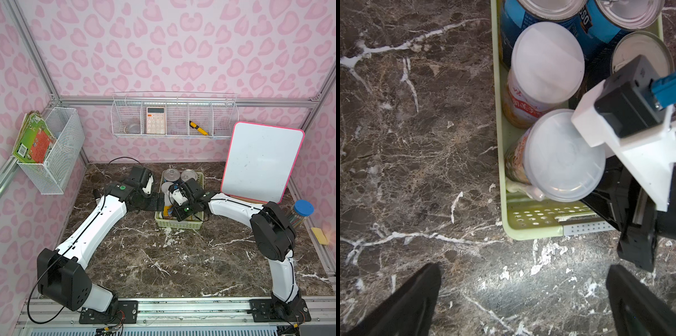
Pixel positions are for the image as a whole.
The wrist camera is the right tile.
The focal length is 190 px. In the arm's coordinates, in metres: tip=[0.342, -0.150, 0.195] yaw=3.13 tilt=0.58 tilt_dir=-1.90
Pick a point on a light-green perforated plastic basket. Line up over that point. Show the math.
Light-green perforated plastic basket: at (534, 216)
Where the gripper would land: (503, 228)
Gap right in the image: about 0.041 m
Gap up in the image: about 0.002 m
Image right, in the arm's axes = (cos(yaw), sin(yaw)) = (cos(3.13), sin(3.13)) = (-1.000, 0.012)
Image up, in the arm's axes = (-sin(yaw), cos(yaw)) = (-0.012, -1.000)
Move = gap right * image right + gap up * image up = 0.041 * (-1.000, 0.012) + 0.002 * (-0.012, -1.000) = (-0.041, -0.002) m
Target = tip + move = (0.342, -0.150) + (-0.041, -0.002) = (0.301, -0.152) m
Length of the move = sqrt((-0.041)^2 + (-0.002)^2) = 0.041 m
Lined up before moving (within 0.02 m)? 0.041 >= 0.02, so no
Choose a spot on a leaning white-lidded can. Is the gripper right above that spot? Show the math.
Leaning white-lidded can: at (563, 153)
Where the gripper would land: (503, 228)
Gap right in the image: about 0.037 m
Gap up in the image: about 0.062 m
Image right, in the arm's axes = (cos(yaw), sin(yaw)) = (cos(3.13), sin(3.13)) = (-1.000, 0.012)
Image up, in the arm's axes = (-sin(yaw), cos(yaw)) = (-0.012, -1.000)
Move = gap right * image right + gap up * image up = 0.037 * (-1.000, 0.012) + 0.062 * (-0.012, -1.000) = (-0.038, -0.062) m
Target = tip + move = (0.342, -0.150) + (-0.038, -0.062) = (0.304, -0.212) m
Length of the move = sqrt((-0.038)^2 + (-0.062)^2) = 0.073 m
Lined up (within 0.02 m)? 0.073 >= 0.02, so no
